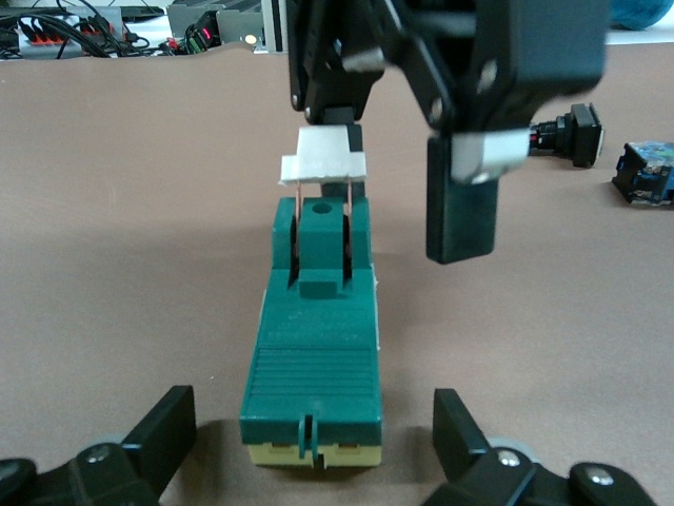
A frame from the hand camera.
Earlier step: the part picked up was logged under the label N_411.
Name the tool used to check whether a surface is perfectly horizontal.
A spirit level
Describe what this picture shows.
Black robot grippers surround a green and pale yellow plastic device on a table, with cables and other small items in the background.
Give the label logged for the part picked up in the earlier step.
The part was logged under the label N_411.
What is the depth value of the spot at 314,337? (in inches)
5.6 inches
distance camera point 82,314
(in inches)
7.8 inches
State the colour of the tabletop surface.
The tabletop surface is a brownish beige.
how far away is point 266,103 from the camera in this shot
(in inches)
17.4 inches
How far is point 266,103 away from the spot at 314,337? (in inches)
14.3 inches
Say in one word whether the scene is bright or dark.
Bright
